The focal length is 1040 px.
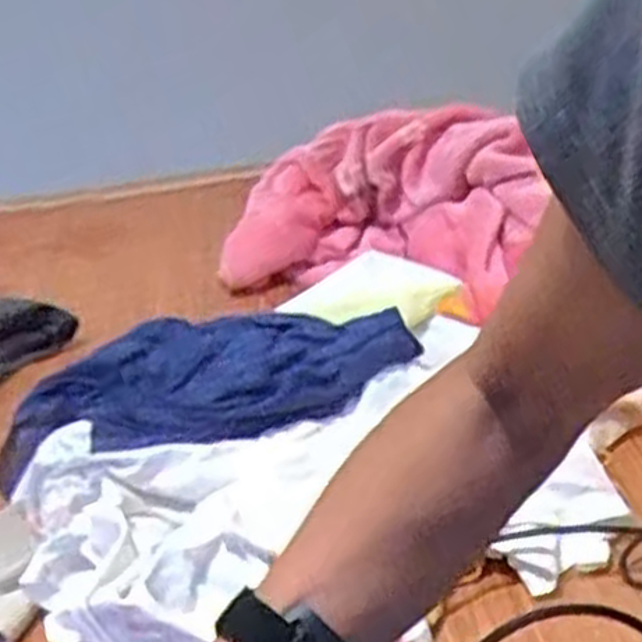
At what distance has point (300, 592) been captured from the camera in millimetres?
400

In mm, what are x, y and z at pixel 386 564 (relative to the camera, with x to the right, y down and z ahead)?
(26, 98, 413)

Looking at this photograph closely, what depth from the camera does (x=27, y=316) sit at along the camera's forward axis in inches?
42.84

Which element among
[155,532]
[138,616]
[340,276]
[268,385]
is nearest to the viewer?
[138,616]

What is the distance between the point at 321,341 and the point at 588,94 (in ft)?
1.854

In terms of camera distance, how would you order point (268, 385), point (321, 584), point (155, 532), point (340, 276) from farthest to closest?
point (340, 276), point (268, 385), point (155, 532), point (321, 584)

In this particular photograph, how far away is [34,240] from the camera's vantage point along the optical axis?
1442 mm

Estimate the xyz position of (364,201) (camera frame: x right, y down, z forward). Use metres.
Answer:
(0.051, -0.141, 1.235)

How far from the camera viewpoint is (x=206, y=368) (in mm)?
815

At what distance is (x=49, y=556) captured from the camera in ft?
2.333

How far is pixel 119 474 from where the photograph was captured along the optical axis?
0.733 m

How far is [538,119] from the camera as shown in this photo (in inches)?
12.38

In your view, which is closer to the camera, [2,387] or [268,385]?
[268,385]

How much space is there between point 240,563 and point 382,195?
2.026 ft

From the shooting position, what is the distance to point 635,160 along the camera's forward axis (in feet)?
0.965

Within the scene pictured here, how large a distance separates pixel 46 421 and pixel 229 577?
198 mm

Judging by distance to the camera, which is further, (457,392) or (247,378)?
(247,378)

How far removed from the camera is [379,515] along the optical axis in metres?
0.411

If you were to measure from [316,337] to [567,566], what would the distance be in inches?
10.76

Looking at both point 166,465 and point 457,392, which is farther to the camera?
point 166,465

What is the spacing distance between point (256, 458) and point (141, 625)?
0.172 metres

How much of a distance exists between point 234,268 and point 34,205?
1.453 feet

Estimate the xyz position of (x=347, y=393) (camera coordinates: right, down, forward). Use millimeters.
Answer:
(21, 57, 811)
